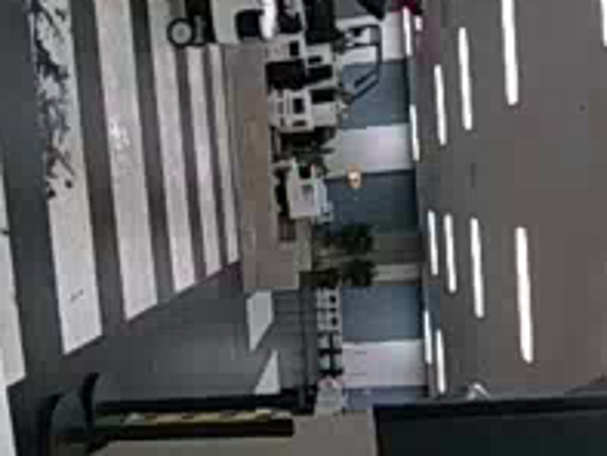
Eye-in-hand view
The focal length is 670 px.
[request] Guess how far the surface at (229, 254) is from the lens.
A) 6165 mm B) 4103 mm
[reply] A
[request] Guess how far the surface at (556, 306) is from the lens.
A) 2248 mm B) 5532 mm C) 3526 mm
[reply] B
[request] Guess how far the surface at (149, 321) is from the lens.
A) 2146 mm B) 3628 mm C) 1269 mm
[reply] B
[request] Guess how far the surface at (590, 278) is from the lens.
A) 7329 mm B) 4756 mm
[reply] B
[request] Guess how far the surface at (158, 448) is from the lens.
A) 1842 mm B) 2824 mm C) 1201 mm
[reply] B
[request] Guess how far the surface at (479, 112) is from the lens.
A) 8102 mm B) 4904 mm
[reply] A
